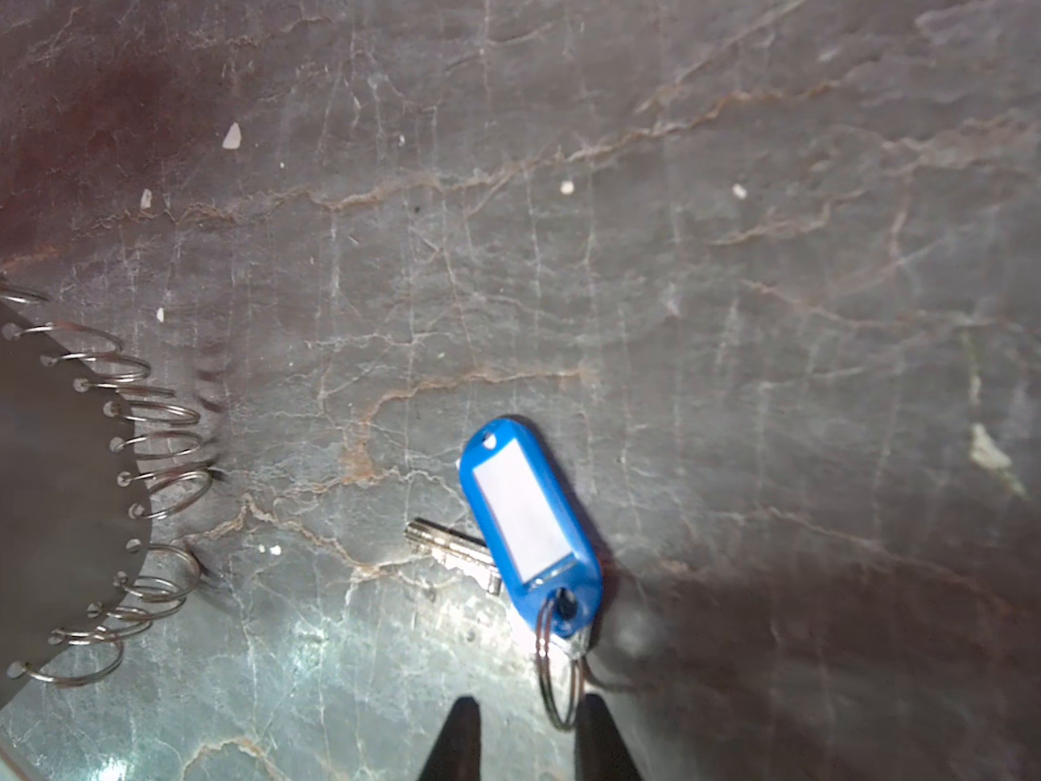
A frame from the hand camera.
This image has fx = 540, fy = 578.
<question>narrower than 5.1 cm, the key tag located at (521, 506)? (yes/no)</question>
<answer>Yes</answer>
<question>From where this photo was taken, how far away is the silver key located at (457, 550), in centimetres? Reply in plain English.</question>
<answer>Somewhere near 13.5 cm.</answer>
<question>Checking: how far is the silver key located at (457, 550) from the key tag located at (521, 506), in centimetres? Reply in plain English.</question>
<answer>approx 2.4 cm</answer>
